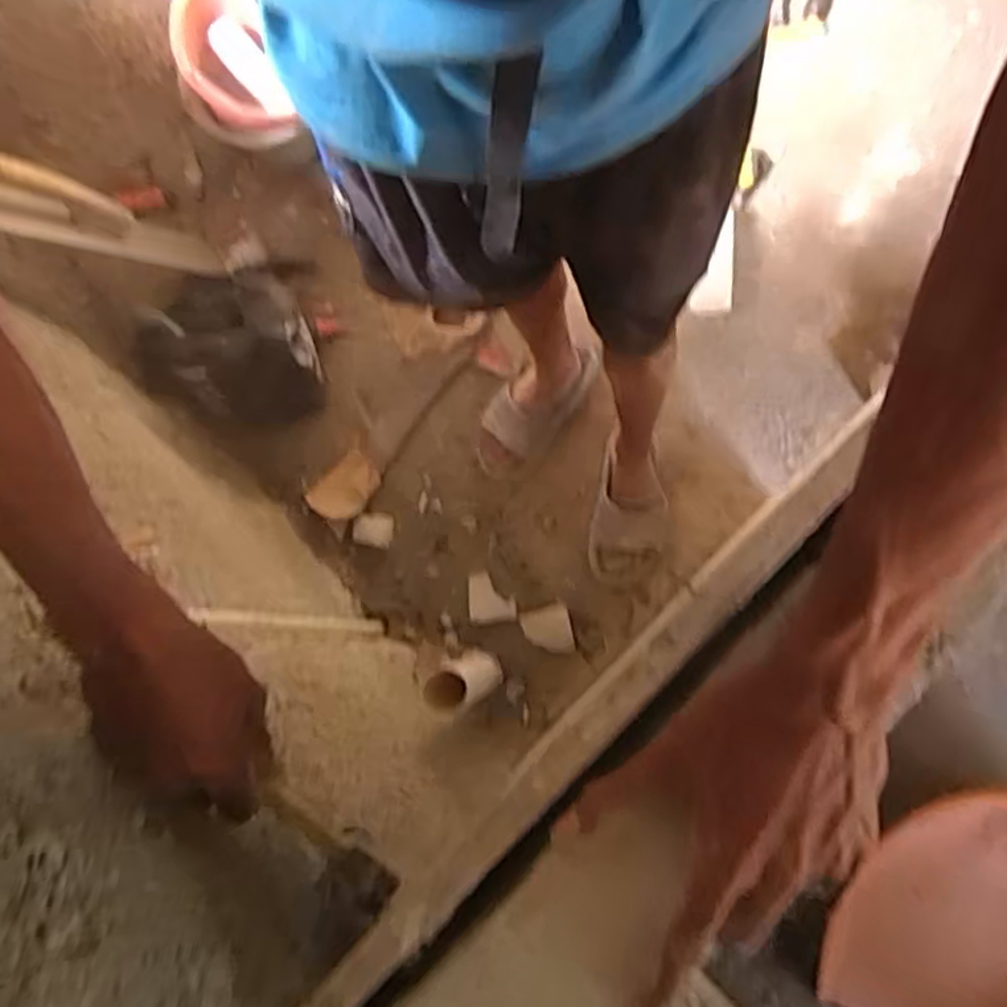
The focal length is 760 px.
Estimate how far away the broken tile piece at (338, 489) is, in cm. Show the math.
Edge pixels: (314, 513), (373, 460)
Physical size ~ 13.3 cm
Size in the image = sqrt((373 - 314)**2 + (513 - 460)**2) = 79 px
Depth = focal length * physical size / size in the image = 760 * 13.3 / 79 = 127.9 cm
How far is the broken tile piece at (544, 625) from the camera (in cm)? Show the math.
Edge pixels: (550, 604), (566, 654)
Physical size ~ 8.5 cm
Size in the image = sqrt((566 - 550)**2 + (654 - 604)**2) = 52 px
Depth = focal length * physical size / size in the image = 760 * 8.5 / 52 = 124.2 cm
